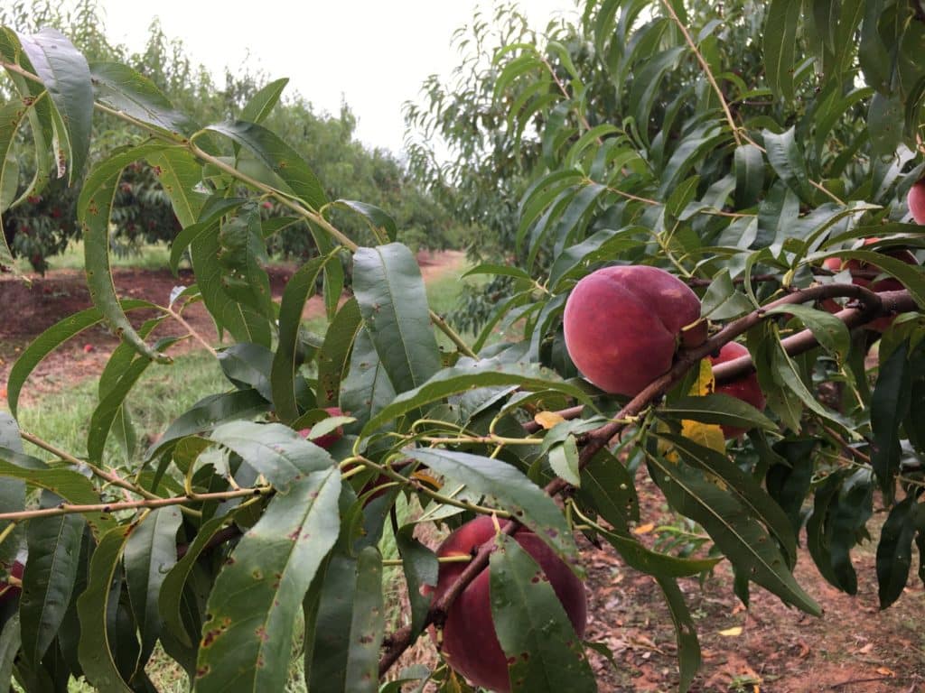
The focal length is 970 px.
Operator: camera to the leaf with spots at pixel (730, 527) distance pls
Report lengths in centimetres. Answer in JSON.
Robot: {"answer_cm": 52.5}
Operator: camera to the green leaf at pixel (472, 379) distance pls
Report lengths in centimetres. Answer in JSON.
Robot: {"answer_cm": 42.6}
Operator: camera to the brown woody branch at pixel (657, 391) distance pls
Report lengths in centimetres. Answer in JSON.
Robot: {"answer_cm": 54.1}
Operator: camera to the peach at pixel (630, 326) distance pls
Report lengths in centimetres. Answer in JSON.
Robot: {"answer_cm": 56.5}
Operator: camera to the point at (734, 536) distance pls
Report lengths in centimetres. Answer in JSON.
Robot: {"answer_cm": 52.3}
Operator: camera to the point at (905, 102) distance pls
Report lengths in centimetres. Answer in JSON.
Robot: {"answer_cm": 66.0}
